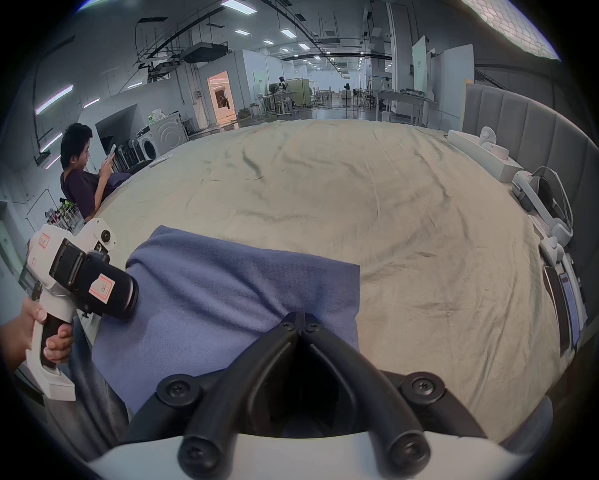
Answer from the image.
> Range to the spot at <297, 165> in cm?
Estimated at 34.0 cm.
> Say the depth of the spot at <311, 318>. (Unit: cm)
Depth: 9.3 cm.
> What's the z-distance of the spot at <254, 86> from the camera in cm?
Close to 480.8 cm.
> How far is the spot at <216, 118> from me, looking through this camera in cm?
Its depth is about 555.5 cm.
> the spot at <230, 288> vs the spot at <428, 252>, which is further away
The spot at <428, 252>, by depth.
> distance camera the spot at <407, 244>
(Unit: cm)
17.4 cm, roughly.
